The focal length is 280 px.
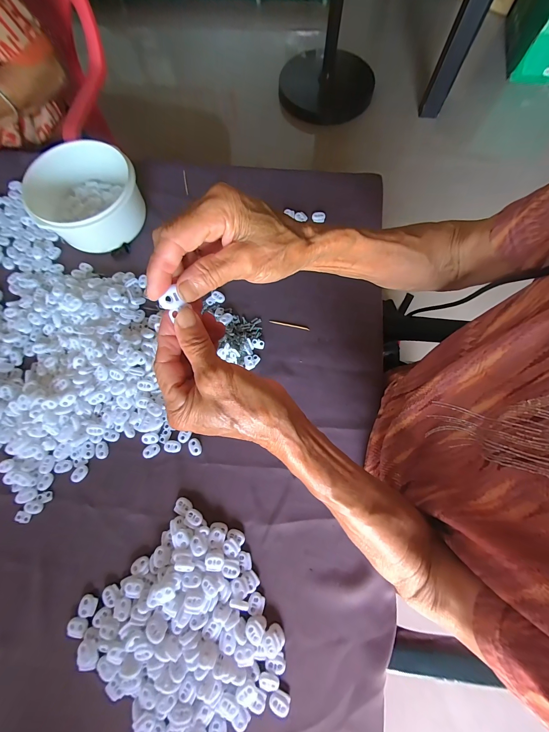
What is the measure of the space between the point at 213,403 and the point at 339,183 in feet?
1.569

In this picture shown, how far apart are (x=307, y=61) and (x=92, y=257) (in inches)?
58.94

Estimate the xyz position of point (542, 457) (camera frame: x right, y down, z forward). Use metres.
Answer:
(0.174, 0.059, 0.184)

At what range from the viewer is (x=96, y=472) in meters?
0.379

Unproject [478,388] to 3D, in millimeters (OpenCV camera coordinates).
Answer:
(181, 20, 252)

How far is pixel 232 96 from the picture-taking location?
174.8 centimetres

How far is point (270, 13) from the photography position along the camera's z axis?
1.377m

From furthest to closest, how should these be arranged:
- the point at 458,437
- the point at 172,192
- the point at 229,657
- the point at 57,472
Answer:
the point at 172,192, the point at 57,472, the point at 229,657, the point at 458,437

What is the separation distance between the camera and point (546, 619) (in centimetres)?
14.9

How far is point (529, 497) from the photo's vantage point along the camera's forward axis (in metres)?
0.180

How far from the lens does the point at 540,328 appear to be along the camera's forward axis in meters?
0.199

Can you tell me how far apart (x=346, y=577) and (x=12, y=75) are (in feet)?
2.999

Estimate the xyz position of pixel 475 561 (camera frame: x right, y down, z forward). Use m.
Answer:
(0.146, 0.143, 0.206)

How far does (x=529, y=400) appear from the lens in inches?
8.10

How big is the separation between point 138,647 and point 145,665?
21 millimetres

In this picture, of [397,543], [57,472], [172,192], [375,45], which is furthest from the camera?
[375,45]

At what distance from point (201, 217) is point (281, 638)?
1.399 feet

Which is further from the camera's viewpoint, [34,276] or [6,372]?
[34,276]

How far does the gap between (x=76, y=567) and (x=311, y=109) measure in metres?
1.640

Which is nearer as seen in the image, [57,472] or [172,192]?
[57,472]

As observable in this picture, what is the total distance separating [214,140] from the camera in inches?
78.88

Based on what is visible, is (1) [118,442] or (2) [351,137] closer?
(1) [118,442]

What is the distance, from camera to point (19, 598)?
13.06 inches
